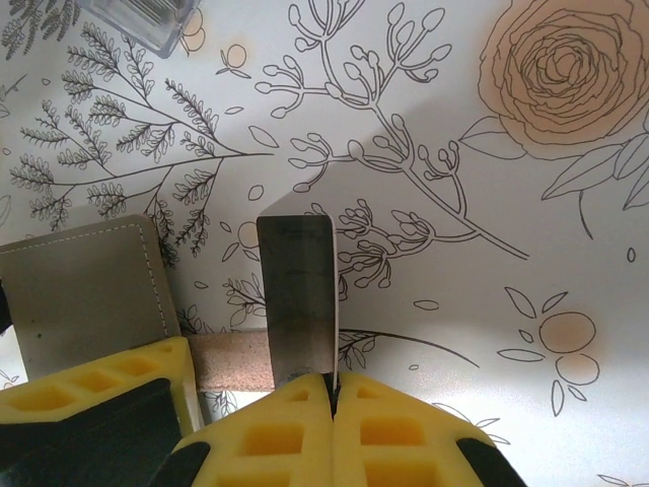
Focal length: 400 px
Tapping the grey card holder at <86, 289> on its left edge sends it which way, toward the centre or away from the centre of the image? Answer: Toward the centre.
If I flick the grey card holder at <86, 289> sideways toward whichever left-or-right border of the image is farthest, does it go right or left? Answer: Right.
